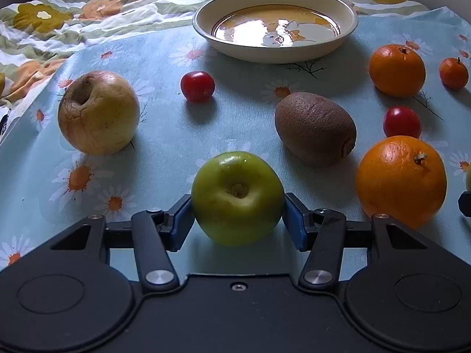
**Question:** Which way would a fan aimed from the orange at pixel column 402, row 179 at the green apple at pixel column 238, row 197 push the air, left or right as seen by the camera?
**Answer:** left

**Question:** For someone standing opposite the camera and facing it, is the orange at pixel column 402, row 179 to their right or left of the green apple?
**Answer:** left

